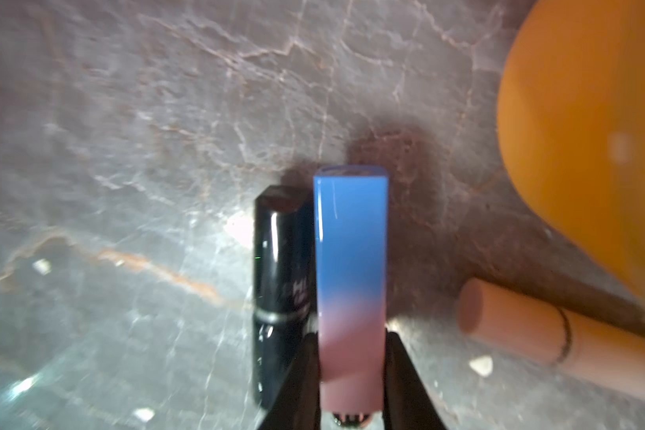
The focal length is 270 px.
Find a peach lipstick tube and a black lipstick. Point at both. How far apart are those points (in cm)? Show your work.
Peach lipstick tube: at (550, 335), depth: about 8.3 cm
Black lipstick: at (279, 278), depth: about 8.5 cm
Offset across the image: about 8.6 cm
Depth offset = 8.5 - 8.3 = 0.2 cm
Straight-line distance = sqrt(offset across the image^2 + depth offset^2) = sqrt(8.6^2 + 0.2^2) = 8.6 cm
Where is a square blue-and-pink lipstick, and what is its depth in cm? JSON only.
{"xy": [351, 253], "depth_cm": 7.1}
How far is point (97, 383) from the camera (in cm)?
12.8
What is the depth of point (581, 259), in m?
0.09
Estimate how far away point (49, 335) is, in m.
0.12
